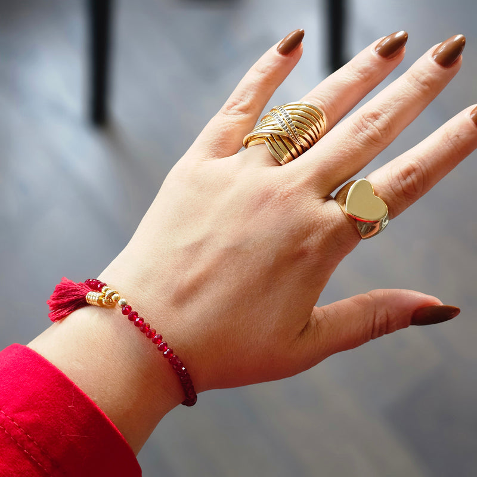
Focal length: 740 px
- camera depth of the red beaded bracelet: 10.8 inches.
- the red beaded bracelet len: 2.6 inches.
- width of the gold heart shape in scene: 0.6 inches.
